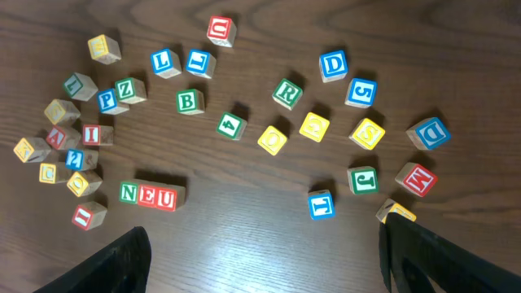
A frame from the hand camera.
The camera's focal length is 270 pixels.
<question>If you cut the photo vertically between the blue-lettered cube at pixel column 164, row 58 and the yellow block at pixel column 315, row 124, would the yellow block at pixel column 315, row 124 be on the left-hand piece?</question>
<answer>no</answer>
<question>If a finger tracing straight across the picture must touch the yellow block at pixel column 315, row 124 before the blue-lettered cube at pixel column 164, row 58, does it start from the left or right?</question>
<answer>right</answer>
